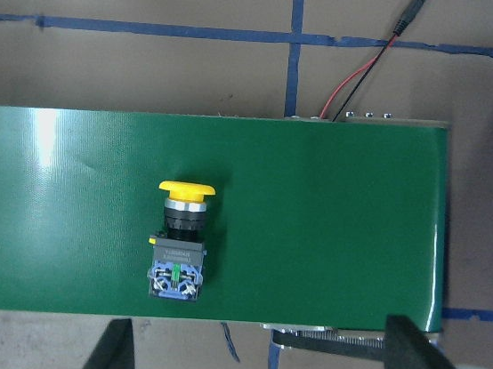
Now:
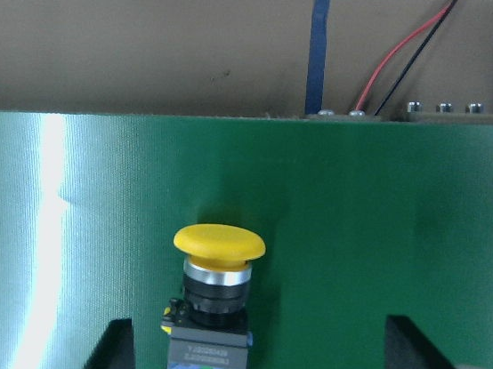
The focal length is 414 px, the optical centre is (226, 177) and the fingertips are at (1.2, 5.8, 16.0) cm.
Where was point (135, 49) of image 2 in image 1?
[165, 78]
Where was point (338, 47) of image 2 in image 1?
[306, 80]
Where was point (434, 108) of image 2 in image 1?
[363, 115]
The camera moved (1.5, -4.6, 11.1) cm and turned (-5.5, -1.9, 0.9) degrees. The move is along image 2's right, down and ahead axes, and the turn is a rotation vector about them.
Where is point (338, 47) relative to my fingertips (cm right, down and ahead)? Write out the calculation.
In image 1: (306, 80)
Lens distortion: small
Without the rotation = (306, 80) rotated by (5.5, 1.9, -0.9) degrees = (321, 35)
Shift in x = 321 - 338 = -17 px
Pixels from centre = 321 - 226 = 95 px
Depth = (focal length · move right - pixels from centre · move ahead) / shift = (414 · 1.5 - 95 · 11.1) / (-17) = (621 - 1054.5) / (-17) = -433.5 / (-17) = 25.5 cm
Right of the camera = (x - centre x) · depth / focal length = (338 - 226) · 25.5 / 414 = 6.9 cm
Down from the camera = (y - centre y) · depth / focal length = (47 - 177) · 25.5 / 414 = -8.0 cm
Offset = (right, down, depth) - fingertips = (6.9, -8.0, 25.5) - (1.2, 5.8, 16.0) = (5.7, -13.8, 9.5) cm
Between the fingers? no
